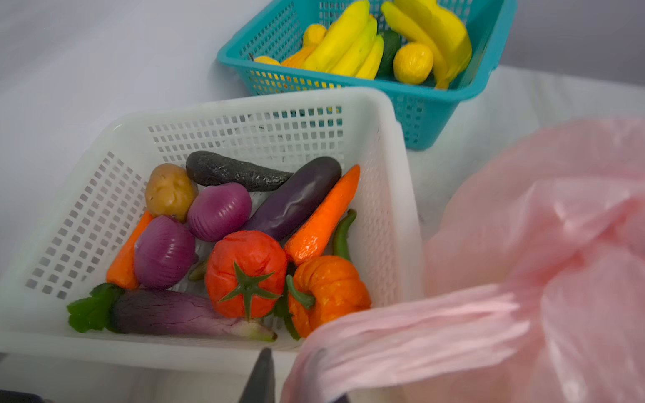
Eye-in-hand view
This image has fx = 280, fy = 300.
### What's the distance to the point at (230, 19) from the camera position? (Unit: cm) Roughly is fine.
Roughly 43 cm from the viewpoint.

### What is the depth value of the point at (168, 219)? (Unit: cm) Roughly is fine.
Roughly 29 cm from the viewpoint.

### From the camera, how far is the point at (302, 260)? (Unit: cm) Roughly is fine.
Roughly 27 cm.

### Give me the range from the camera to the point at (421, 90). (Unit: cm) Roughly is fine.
Estimated at 29 cm.

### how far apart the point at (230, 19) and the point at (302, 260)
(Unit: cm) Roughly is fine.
My estimate is 38 cm.

